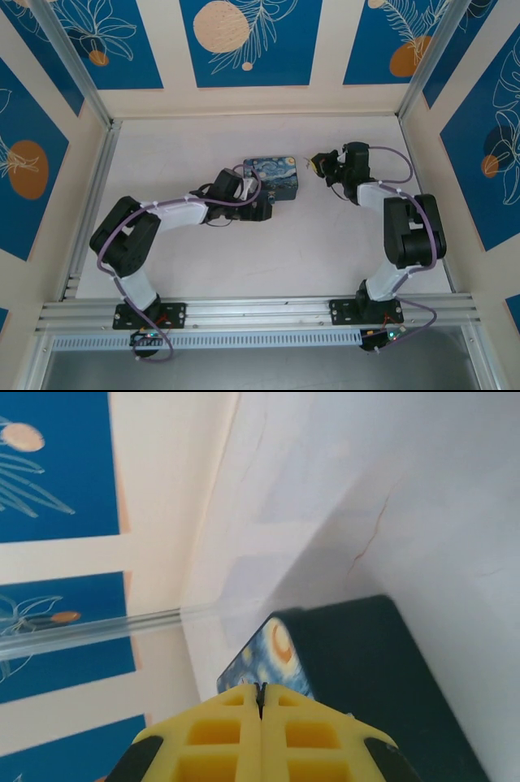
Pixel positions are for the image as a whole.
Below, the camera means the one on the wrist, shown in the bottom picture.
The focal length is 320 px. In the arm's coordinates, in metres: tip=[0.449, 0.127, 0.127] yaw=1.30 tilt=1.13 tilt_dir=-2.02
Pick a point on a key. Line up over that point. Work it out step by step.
Key: pixel (261, 690)
Where the gripper would land: (495, 629)
Error right in the picture ≈ 0.006 m, after correcting for the viewing angle (in raw pixels, the point is left of the landing spot)
Error up in the picture ≈ 0.009 m, after correcting for the viewing angle (in raw pixels, the point is below the landing spot)
Picture right, in the arm's axes = (cos(yaw), sin(yaw)) = (cos(1.30), sin(1.30)) = (0.267, 0.964)
Picture up, in the arm's axes = (-sin(yaw), cos(yaw)) = (-0.964, 0.267)
Move = error right × picture right + error up × picture up = 0.006 × (0.267, 0.964) + 0.009 × (-0.964, 0.267) = (-0.007, 0.008) m
Target = tip + move = (0.449, 0.127) + (-0.007, 0.008) = (0.442, 0.135) m
Length of the move = √((-0.007)² + 0.008²) = 0.011 m
Lined up before the move (within 0.02 m)? 0.011 < 0.02, so yes
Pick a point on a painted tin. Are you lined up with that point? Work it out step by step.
Painted tin: pixel (272, 652)
Where the gripper would land: (495, 629)
Error right in the picture ≈ -0.069 m
Error up in the picture ≈ -0.028 m
Picture right, in the arm's axes = (cos(yaw), sin(yaw)) = (cos(1.30), sin(1.30)) = (0.267, 0.964)
Picture up, in the arm's axes = (-sin(yaw), cos(yaw)) = (-0.964, 0.267)
Move = error right × picture right + error up × picture up = -0.069 × (0.267, 0.964) + (-0.028) × (-0.964, 0.267) = (0.009, -0.074) m
Target = tip + move = (0.449, 0.127) + (0.009, -0.074) = (0.458, 0.053) m
Length of the move = √(0.009² + (-0.074)²) = 0.075 m
Lined up (within 0.02 m)? 0.075 ≥ 0.02, so no
